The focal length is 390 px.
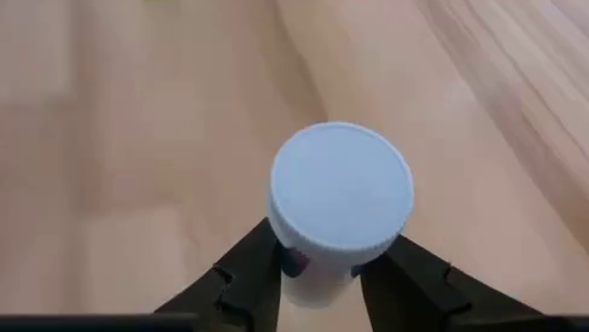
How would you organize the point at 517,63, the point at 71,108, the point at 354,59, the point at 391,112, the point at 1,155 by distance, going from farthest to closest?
the point at 517,63, the point at 354,59, the point at 391,112, the point at 71,108, the point at 1,155

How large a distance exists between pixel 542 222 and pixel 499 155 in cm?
4.7

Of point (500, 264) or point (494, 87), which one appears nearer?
point (500, 264)

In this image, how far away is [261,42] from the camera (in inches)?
10.48

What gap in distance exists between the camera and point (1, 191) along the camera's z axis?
183mm

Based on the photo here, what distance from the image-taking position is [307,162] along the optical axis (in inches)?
3.04

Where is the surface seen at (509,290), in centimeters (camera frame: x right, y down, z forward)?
(10.8, 6.2, 19.7)

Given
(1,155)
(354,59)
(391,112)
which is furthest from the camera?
(354,59)

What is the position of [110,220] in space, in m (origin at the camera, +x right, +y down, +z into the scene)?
(-0.087, 0.026, 0.184)

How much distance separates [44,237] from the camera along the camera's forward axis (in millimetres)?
174

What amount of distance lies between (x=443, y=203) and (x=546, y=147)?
9.3 cm

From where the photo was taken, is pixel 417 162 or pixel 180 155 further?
pixel 417 162

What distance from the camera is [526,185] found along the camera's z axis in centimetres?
23.6

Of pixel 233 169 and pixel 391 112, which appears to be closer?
pixel 233 169

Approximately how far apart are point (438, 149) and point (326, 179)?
184 mm

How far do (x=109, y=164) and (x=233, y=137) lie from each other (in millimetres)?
67

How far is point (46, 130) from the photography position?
204 mm

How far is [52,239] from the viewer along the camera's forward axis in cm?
17.4

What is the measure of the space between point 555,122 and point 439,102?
0.083 meters

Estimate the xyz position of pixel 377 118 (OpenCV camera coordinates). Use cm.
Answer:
(5.1, -2.9, 24.6)

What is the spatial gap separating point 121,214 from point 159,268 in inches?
1.34

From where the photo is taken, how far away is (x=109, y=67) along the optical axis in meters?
0.234

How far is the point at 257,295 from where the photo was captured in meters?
0.064
